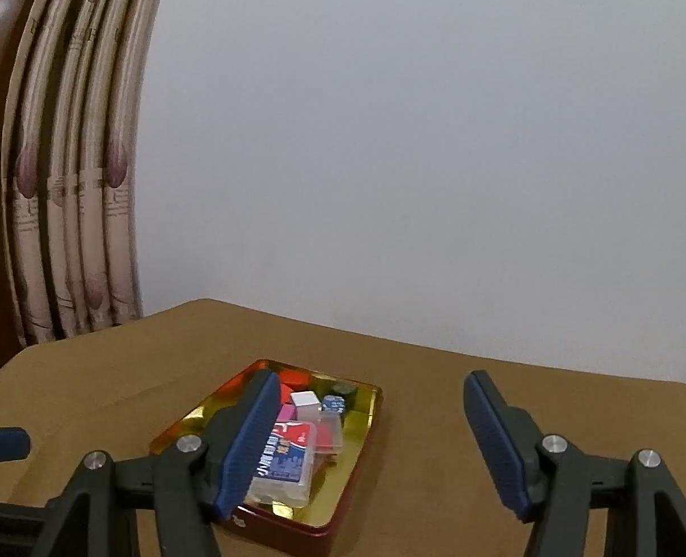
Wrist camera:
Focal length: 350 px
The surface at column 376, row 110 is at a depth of 24 inches.
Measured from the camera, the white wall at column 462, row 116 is 22 inches away.
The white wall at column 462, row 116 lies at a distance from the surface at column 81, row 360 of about 32 inches.
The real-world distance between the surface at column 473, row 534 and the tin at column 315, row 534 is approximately 7 inches.
